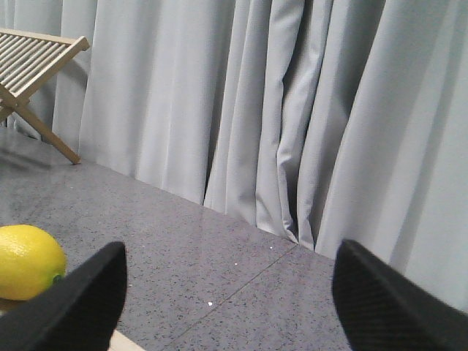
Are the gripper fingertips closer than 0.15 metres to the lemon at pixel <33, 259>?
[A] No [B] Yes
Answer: A
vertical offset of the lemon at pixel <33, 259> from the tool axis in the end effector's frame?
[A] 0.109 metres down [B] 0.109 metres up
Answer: A
